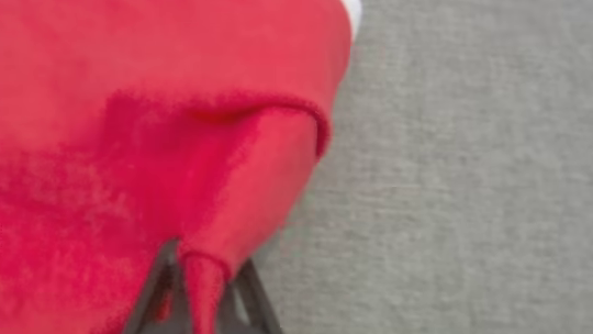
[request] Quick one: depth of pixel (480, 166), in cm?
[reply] About 14.2 centimetres.
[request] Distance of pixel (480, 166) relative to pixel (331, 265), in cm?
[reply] About 4.7 centimetres.
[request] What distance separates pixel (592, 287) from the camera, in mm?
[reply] About 130 millimetres.
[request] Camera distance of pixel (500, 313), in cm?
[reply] About 12.4 centimetres.
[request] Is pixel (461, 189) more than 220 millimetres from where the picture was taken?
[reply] Nope.
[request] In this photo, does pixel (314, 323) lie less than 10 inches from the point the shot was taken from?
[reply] Yep.
